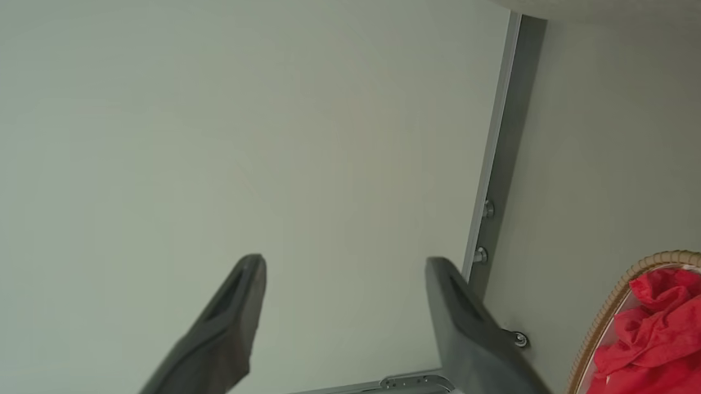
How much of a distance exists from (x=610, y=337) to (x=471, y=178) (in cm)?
39.1

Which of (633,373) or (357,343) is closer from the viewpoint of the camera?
(633,373)

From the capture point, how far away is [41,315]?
65.5 cm

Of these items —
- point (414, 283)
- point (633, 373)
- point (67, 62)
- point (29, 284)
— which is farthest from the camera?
point (414, 283)

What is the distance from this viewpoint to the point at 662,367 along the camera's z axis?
0.323 m

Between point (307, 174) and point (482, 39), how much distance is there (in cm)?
34.2

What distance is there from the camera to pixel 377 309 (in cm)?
82.3

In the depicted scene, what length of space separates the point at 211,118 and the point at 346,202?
26.1cm

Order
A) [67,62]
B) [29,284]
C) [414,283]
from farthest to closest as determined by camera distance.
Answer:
[414,283] → [29,284] → [67,62]

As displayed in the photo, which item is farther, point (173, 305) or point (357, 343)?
point (357, 343)

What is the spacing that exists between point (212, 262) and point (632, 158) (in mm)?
654

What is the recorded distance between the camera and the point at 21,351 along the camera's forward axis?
0.674m

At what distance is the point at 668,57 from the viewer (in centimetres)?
48.1

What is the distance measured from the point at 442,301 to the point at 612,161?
0.582 m

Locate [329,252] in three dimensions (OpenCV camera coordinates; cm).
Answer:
(-3.9, 10.4, 74.2)

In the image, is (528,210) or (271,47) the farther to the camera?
(528,210)

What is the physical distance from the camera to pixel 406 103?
2.173ft

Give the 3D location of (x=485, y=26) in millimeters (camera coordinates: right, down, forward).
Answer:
(205, -258, 639)

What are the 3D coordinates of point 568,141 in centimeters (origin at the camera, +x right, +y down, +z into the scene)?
(33.7, -8.5, 64.1)

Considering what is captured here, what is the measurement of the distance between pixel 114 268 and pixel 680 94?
32.80 inches

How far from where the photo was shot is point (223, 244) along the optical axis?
2.260ft

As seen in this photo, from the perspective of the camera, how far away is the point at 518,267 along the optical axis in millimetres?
779

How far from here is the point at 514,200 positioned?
0.785 metres
